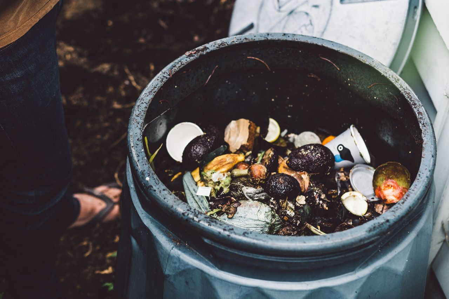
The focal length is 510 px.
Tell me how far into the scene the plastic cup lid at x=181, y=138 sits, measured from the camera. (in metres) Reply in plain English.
In camera coordinates, the plastic cup lid at x=181, y=138 has a depth of 1.092 metres.
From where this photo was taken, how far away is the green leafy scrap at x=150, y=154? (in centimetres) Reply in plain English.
Relative to the camera, the green leafy scrap at x=150, y=154 sits at a depth of 101.7 centimetres.
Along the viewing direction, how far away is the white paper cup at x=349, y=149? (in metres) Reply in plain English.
Seen from the camera, the white paper cup at x=349, y=149 lies at a depth of 1.074 metres.
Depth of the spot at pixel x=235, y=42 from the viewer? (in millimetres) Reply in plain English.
Looking through the camera, the spot at pixel x=235, y=42 is about 997 millimetres away.
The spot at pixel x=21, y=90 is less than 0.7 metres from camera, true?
No.
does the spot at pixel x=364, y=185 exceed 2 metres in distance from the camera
No.
